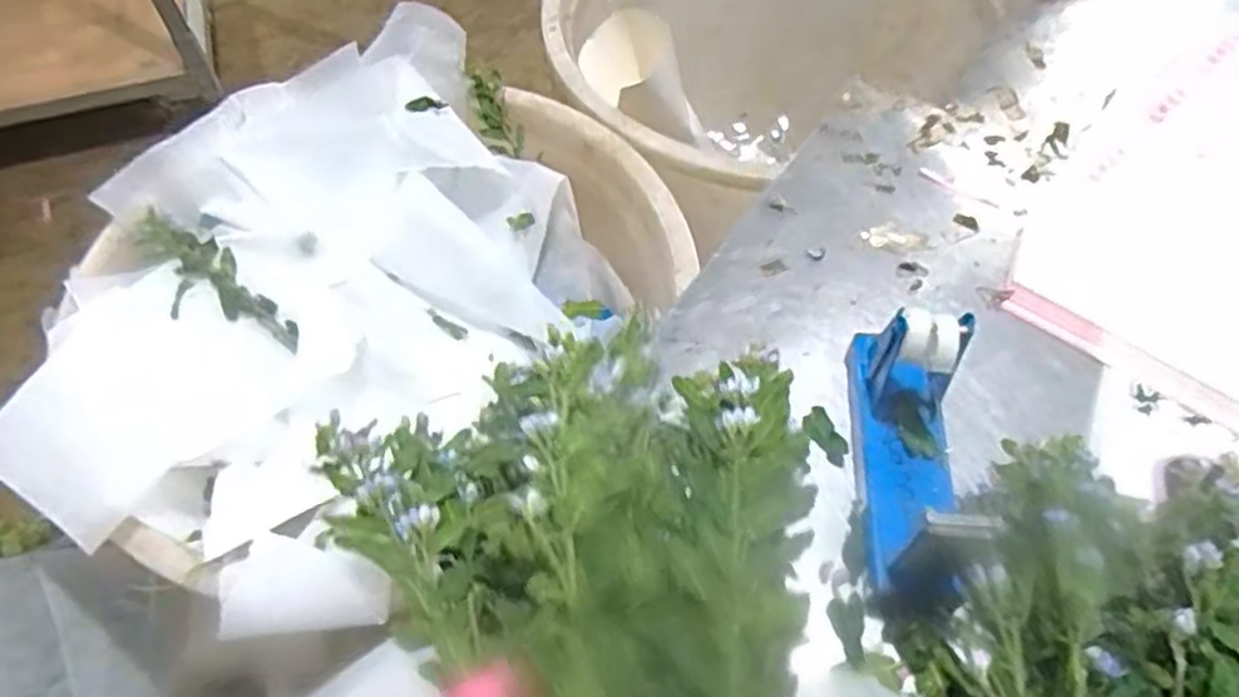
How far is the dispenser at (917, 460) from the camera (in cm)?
54.5
